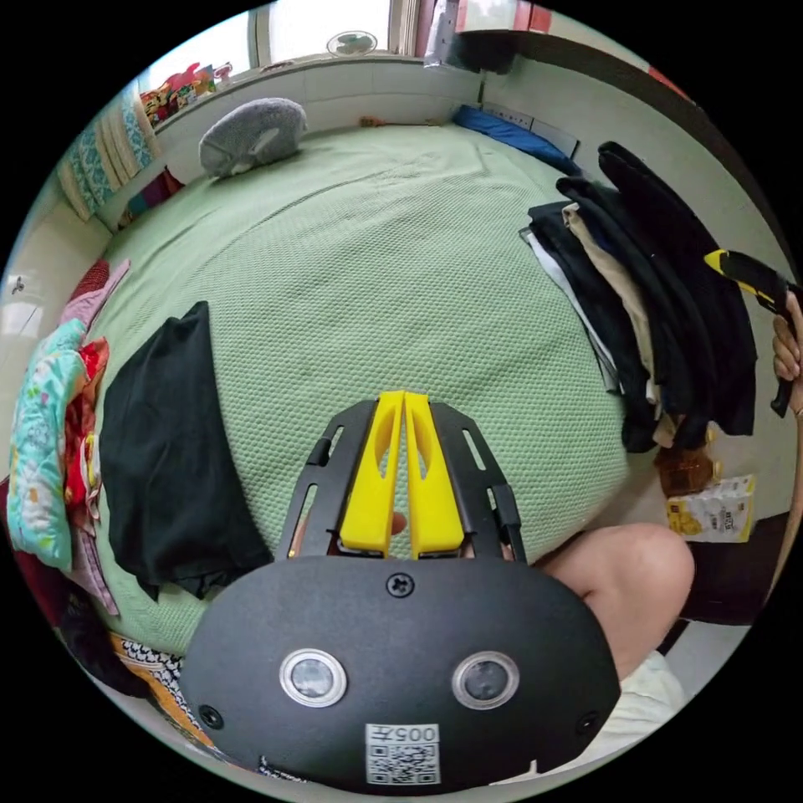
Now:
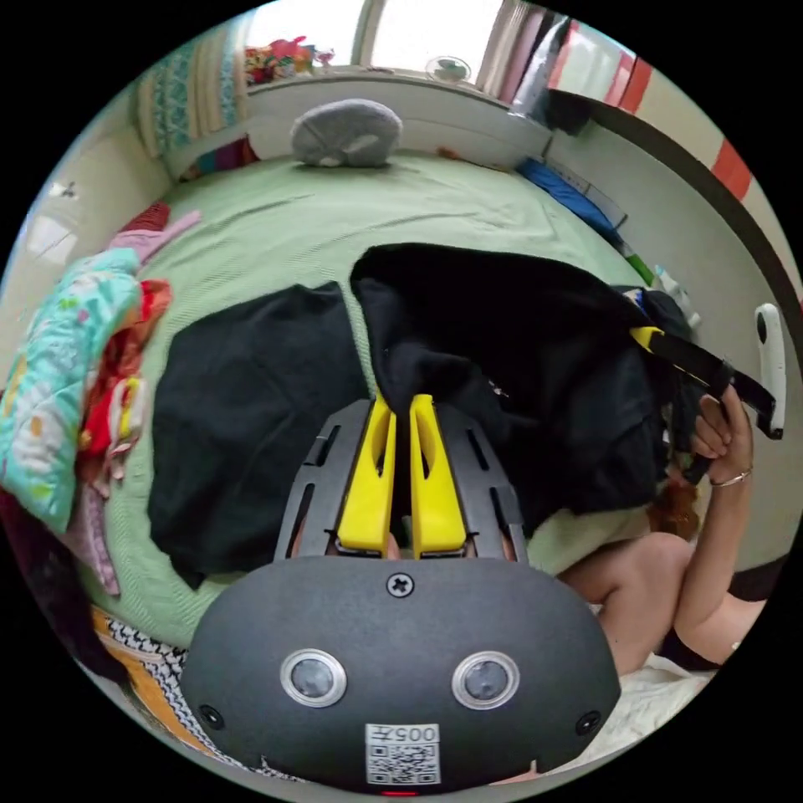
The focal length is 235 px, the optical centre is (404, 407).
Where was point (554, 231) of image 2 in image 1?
[485, 167]
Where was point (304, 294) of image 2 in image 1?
[173, 326]
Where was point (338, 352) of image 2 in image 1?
[195, 376]
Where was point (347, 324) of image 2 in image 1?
[203, 345]
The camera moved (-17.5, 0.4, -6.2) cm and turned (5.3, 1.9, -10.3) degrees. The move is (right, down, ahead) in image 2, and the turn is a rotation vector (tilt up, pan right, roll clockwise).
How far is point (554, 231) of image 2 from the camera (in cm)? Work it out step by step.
Match in image 1: (485, 167)
Lens distortion: too large to triangulate
Depth ≈ 58.2 cm
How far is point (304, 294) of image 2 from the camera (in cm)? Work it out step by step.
Match in image 1: (173, 326)
Lens distortion: too large to triangulate
Depth ≈ 29.2 cm
